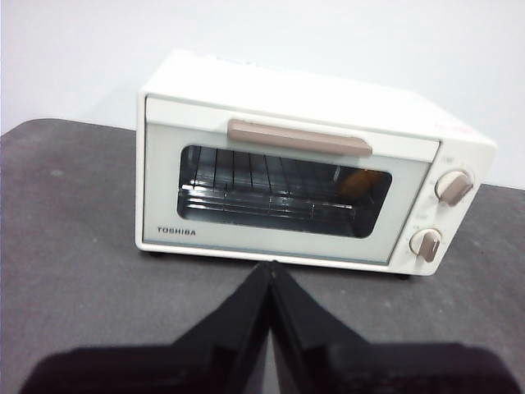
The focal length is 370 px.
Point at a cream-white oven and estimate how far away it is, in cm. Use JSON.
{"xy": [290, 152], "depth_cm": 36.5}
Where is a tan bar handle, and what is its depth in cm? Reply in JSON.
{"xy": [241, 130], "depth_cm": 33.5}
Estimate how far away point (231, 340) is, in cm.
8.0
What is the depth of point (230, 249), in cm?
42.5
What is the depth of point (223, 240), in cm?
42.2
